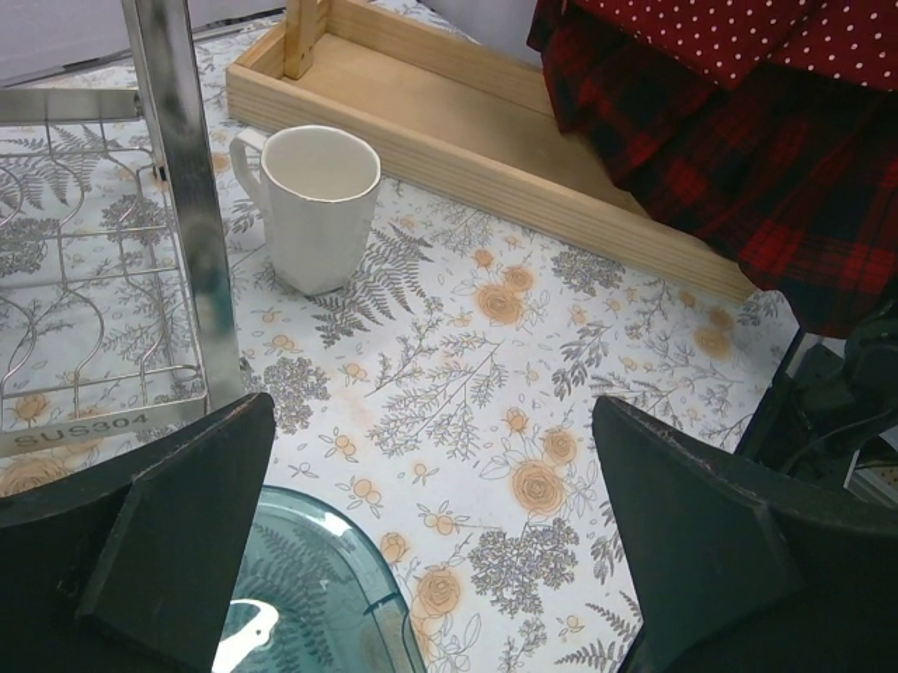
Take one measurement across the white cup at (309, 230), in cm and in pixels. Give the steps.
Actual span ≈ 12.5 cm
Edges: (303, 127), (314, 293)
Span in pixels = √((314 - 303)² + (293 - 127)²) = 166 px
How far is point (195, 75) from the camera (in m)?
0.227
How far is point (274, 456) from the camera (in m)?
0.370
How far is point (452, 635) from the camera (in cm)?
33.2
